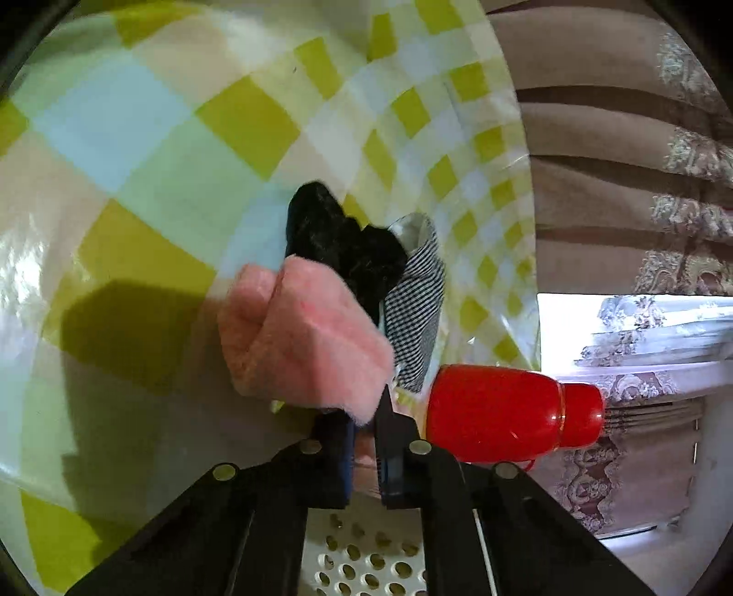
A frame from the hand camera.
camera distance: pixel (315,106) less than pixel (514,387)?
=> Yep
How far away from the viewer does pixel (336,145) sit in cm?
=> 18.1 centimetres
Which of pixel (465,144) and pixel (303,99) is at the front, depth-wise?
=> Pixel (303,99)
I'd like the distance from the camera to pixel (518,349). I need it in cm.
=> 50.4 centimetres
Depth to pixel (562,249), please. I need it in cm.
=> 53.5 centimetres
